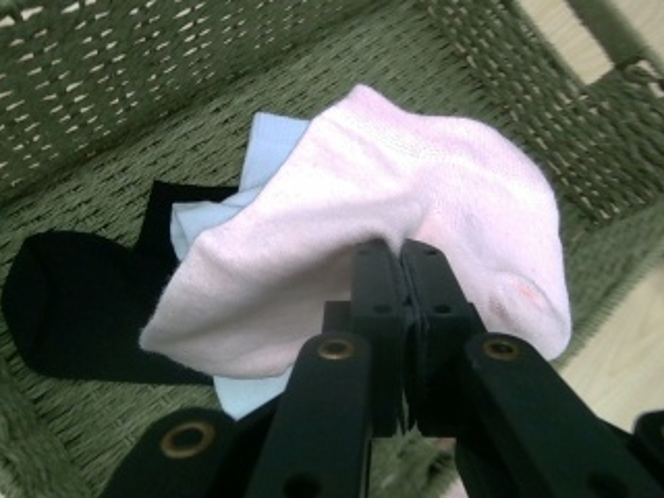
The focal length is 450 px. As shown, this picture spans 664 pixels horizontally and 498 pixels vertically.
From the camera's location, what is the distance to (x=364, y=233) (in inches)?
4.65

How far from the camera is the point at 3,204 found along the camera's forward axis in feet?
0.88

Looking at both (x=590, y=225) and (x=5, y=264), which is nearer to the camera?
(x=5, y=264)

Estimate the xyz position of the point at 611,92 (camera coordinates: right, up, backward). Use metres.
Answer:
(0.176, 0.099, -0.274)

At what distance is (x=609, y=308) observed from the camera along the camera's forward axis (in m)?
0.20

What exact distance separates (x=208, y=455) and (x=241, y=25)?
0.28 m

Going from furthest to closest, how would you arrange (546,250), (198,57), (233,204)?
(198,57)
(233,204)
(546,250)

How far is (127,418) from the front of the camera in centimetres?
25.4

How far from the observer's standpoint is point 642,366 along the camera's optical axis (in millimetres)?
328

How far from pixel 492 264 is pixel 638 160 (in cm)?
22.7

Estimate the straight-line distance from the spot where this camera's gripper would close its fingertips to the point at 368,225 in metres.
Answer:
0.01

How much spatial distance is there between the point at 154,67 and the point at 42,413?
0.20 metres

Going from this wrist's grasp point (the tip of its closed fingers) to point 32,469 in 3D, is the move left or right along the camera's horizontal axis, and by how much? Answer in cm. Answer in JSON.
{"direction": "left", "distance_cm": 14.6}

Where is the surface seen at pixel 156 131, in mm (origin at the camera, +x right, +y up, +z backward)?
(-113, 76, -295)

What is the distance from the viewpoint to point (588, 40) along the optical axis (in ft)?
1.29

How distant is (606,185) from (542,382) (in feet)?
1.01

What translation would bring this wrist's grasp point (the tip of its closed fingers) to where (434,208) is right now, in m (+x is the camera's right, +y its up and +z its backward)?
(0.015, 0.019, -0.016)

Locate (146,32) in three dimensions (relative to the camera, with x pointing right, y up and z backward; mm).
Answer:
(-96, 113, -237)

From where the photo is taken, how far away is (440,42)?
1.171ft

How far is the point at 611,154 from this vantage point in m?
0.30

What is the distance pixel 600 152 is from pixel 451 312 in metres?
0.29

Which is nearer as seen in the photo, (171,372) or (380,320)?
(380,320)

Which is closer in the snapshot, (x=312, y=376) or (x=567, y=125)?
(x=312, y=376)

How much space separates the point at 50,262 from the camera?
0.25 metres

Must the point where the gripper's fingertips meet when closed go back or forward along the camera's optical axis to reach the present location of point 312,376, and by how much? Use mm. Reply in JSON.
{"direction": "back", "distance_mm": 49}

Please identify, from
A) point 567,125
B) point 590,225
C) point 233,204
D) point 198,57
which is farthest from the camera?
point 590,225

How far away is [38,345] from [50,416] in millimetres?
39
